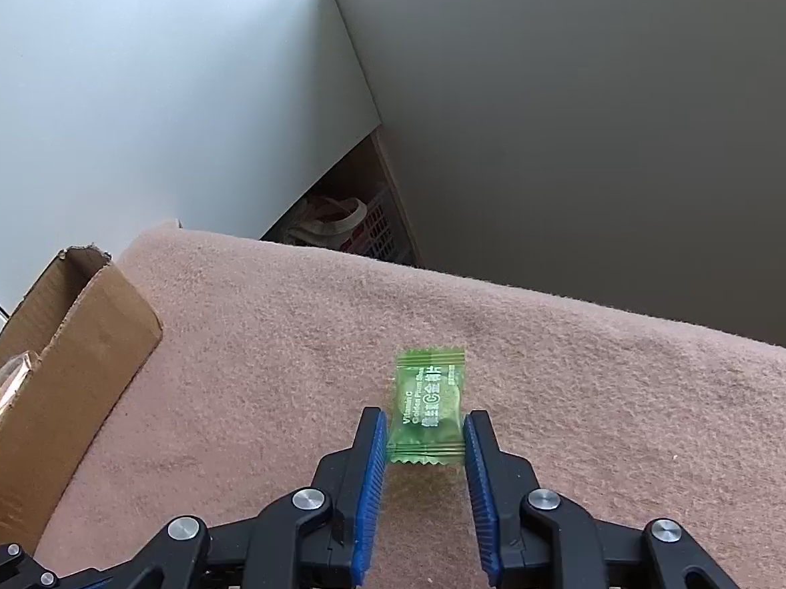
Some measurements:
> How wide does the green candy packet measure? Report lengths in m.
Approximately 0.02 meters
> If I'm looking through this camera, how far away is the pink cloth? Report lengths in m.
Approximately 0.13 meters
